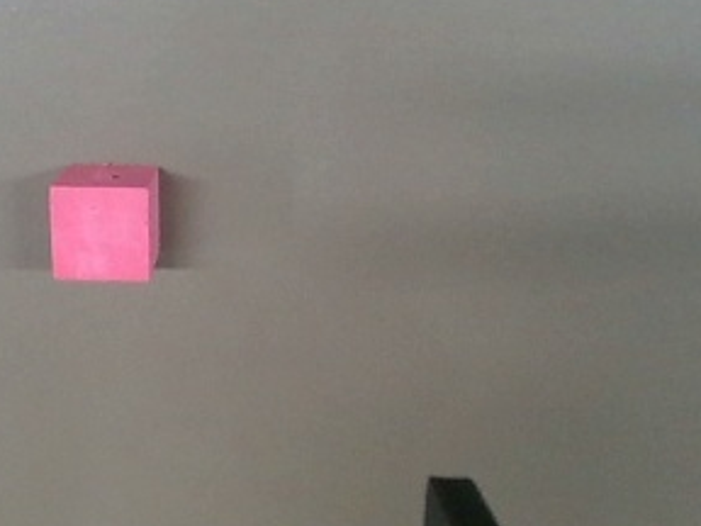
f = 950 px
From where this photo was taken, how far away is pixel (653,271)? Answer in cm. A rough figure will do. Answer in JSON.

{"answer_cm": 66}

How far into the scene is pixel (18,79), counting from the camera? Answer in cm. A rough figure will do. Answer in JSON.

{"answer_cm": 58}

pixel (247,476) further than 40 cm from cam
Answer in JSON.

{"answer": true}

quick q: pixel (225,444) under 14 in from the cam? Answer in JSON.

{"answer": false}

